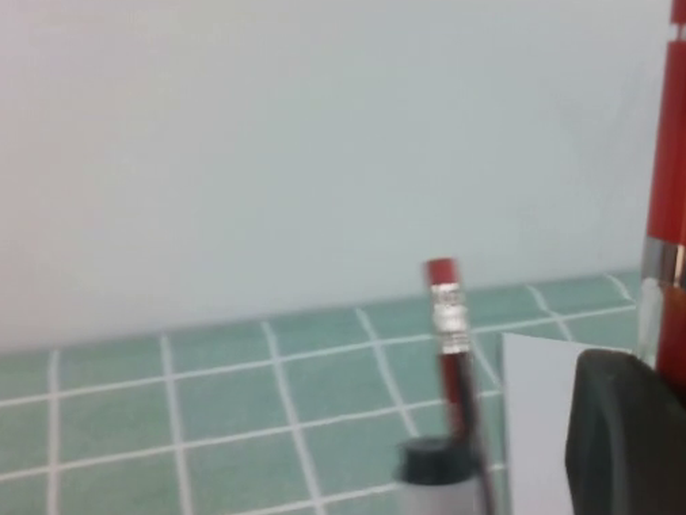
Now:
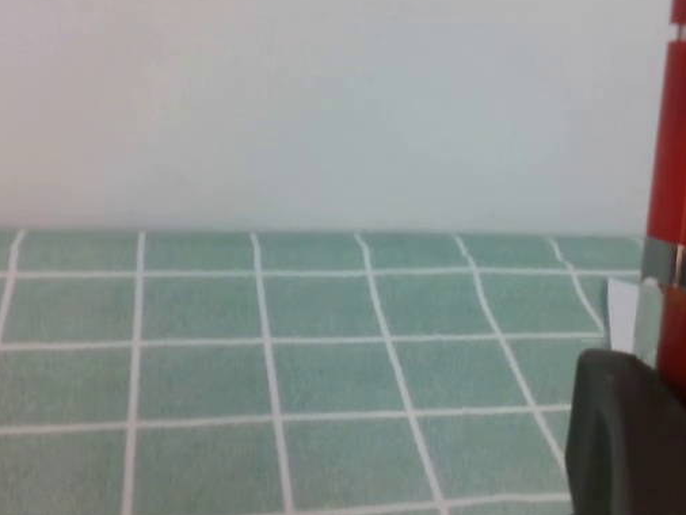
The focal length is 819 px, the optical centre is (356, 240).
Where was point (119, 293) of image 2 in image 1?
[36, 418]
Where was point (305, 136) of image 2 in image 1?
[200, 241]
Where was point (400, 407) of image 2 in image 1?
[307, 495]
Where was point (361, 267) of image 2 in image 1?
[267, 356]
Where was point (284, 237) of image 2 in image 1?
[195, 336]
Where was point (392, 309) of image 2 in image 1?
[299, 395]
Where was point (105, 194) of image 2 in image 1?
[15, 321]
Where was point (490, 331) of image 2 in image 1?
[392, 404]
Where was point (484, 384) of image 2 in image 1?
[386, 459]
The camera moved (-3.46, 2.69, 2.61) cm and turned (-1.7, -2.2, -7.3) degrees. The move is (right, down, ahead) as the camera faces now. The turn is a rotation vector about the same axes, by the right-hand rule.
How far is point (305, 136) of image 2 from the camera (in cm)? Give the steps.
In image 1: (200, 241)
Lens distortion: small
Without the rotation = (200, 241) rotated by (1.7, 2.2, 7.3) degrees = (235, 199)
Parallax in x = 235 - 305 = -70 px
Pixels from centre = 235 - 356 = -121 px
Depth = (focal length × move right - pixels from centre × move ahead) / parallax = (819 × (-3.46) - (-121) × 2.61) / (-70) = (-2833.74 - (-315.81)) / (-70) = -2517.93 / (-70) = 36.0 cm
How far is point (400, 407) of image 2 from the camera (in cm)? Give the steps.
In image 1: (307, 495)
Lens distortion: small
Without the rotation = (307, 495) rotated by (1.7, 2.2, 7.3) degrees = (309, 462)
Parallax in x = 309 - 400 = -91 px
Pixels from centre = 309 - 356 = -47 px
Depth = (focal length × move right - pixels from centre × move ahead) / parallax = (819 × (-3.46) - (-47) × 2.61) / (-91) = (-2833.74 - (-122.67)) / (-91) = -2711.07 / (-91) = 29.8 cm
